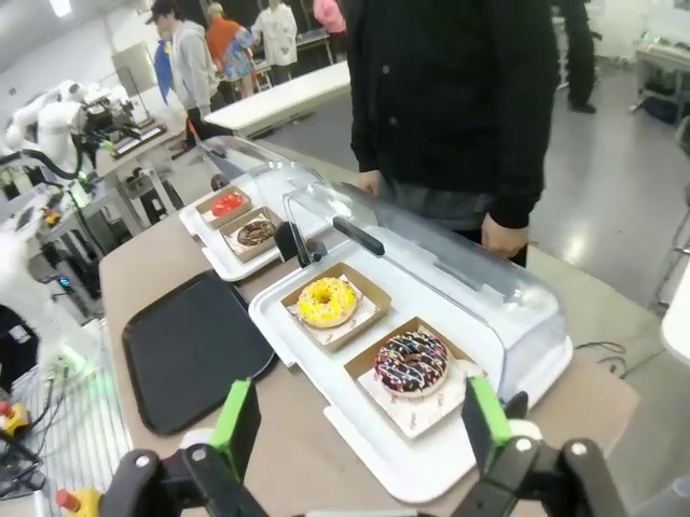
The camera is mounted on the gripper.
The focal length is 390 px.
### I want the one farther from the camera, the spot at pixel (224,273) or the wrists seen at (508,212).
the spot at pixel (224,273)

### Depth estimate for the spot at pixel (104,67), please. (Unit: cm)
approximately 409.6 centimeters

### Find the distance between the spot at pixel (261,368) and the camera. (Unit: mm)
approximately 563 millimeters

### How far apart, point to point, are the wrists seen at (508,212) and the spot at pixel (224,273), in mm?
approximately 554 millimeters

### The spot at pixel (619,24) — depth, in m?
approximately 3.069 meters

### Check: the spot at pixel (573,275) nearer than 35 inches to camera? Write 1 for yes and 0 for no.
0

